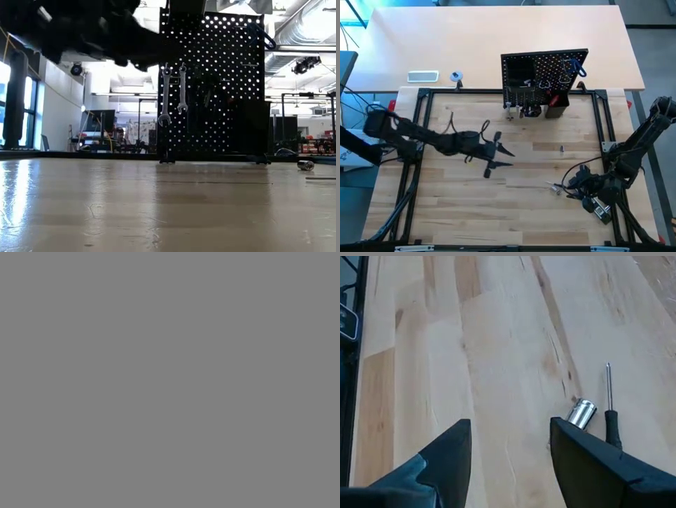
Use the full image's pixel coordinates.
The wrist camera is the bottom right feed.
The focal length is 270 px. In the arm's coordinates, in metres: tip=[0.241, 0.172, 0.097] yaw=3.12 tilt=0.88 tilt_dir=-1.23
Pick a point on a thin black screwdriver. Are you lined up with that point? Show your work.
Thin black screwdriver: at (611, 411)
Where the gripper would land if lowered vertically: (557, 468)
Error right in the picture ≈ 0.043 m
Error up in the picture ≈ 0.038 m
Picture right, in the arm's axes = (cos(yaw), sin(yaw)) = (cos(3.12), sin(3.12)) = (-1.000, 0.022)
Picture up, in the arm's axes = (-sin(yaw), cos(yaw)) = (-0.022, -1.000)
Move = error right · picture right + error up · picture up = 0.043 · (-1.000, 0.022) + 0.038 · (-0.022, -1.000) = (-0.044, -0.037) m
New position = tip + move = (0.241, 0.172) + (-0.044, -0.037) = (0.197, 0.135) m
Length of the move = √((-0.044)² + (-0.037)²) = 0.057 m
Lined up (within 0.02 m)? 0.057 ≥ 0.02, so no
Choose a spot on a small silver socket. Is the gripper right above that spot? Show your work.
Small silver socket: at (581, 414)
Where the gripper would land if lowered vertically: (557, 468)
Error right in the picture ≈ 0.022 m
Error up in the picture ≈ 0.037 m
Picture right, in the arm's axes = (cos(yaw), sin(yaw)) = (cos(3.12), sin(3.12)) = (-1.000, 0.022)
Picture up, in the arm's axes = (-sin(yaw), cos(yaw)) = (-0.022, -1.000)
Move = error right · picture right + error up · picture up = 0.022 · (-1.000, 0.022) + 0.037 · (-0.022, -1.000) = (-0.023, -0.037) m
New position = tip + move = (0.241, 0.172) + (-0.023, -0.037) = (0.218, 0.135) m
Length of the move = √((-0.023)² + (-0.037)²) = 0.044 m
Lined up (within 0.02 m)? 0.044 ≥ 0.02, so no
